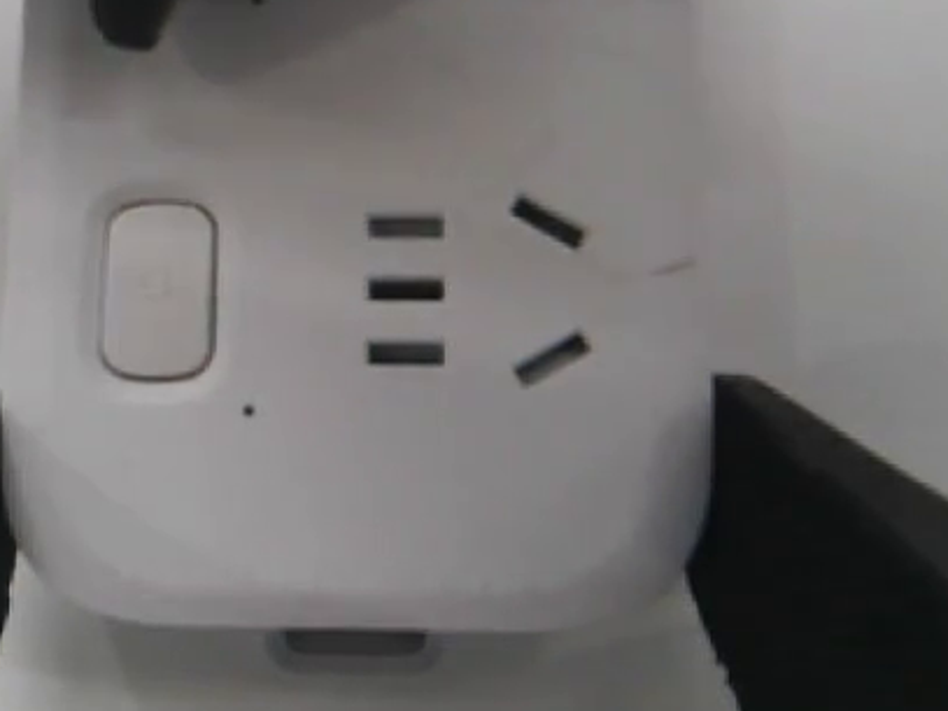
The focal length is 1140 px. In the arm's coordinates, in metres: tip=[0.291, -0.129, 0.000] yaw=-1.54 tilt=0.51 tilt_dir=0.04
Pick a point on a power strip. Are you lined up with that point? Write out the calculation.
Power strip: at (345, 507)
Where the gripper would land: (356, 512)
Error right in the image ≈ -0.002 m
Error up in the image ≈ 0.002 m
Image right, in the arm's axes = (cos(yaw), sin(yaw)) = (cos(-1.54), sin(-1.54)) = (0.031, -1.000)
Image up, in the arm's axes = (-sin(yaw), cos(yaw)) = (1.000, 0.031)
Move = error right × image right + error up × image up = -0.002 × (0.031, -1.000) + 0.002 × (1.000, 0.031) = (0.002, 0.002) m
Target = tip + move = (0.291, -0.129) + (0.002, 0.002) = (0.293, -0.127) m
Distance to move = √(0.002² + 0.002²) = 0.003 m
Lined up (within 0.02 m)? 0.003 < 0.02, so yes
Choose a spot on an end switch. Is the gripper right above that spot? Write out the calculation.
End switch: at (159, 290)
Where the gripper would land: (356, 512)
Error right in the image ≈ -0.020 m
Error up in the image ≈ 0.023 m
Image right, in the arm's axes = (cos(yaw), sin(yaw)) = (cos(-1.54), sin(-1.54)) = (0.031, -1.000)
Image up, in the arm's axes = (-sin(yaw), cos(yaw)) = (1.000, 0.031)
Move = error right × image right + error up × image up = -0.020 × (0.031, -1.000) + 0.023 × (1.000, 0.031) = (0.022, 0.021) m
Target = tip + move = (0.291, -0.129) + (0.022, 0.021) = (0.313, -0.108) m
Distance to move = √(0.022² + 0.021²) = 0.030 m
Lined up (within 0.02 m)? 0.030 ≥ 0.02, so no
